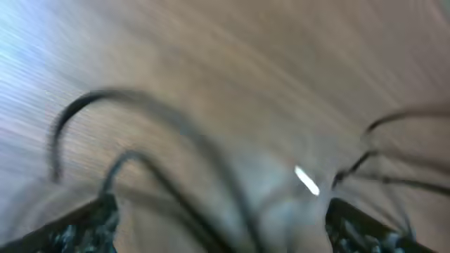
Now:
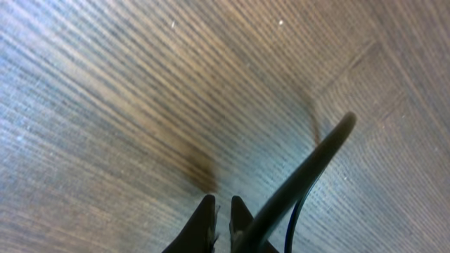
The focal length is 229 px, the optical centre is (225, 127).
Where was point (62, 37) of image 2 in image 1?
out of view
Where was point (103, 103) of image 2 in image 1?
out of view
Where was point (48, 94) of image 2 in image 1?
out of view
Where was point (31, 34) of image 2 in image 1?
out of view
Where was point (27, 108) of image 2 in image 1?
out of view
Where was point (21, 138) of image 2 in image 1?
out of view
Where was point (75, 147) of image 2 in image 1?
out of view
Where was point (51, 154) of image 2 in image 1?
out of view
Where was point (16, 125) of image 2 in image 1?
out of view
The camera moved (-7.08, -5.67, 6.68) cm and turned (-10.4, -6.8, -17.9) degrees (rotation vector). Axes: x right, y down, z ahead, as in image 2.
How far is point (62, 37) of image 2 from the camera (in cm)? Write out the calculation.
Same point in image 1: out of view, so can't triangulate
Depth ≈ 7.4 cm
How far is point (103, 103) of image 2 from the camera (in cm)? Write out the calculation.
Same point in image 1: out of view, so can't triangulate
Depth ≈ 8.4 cm
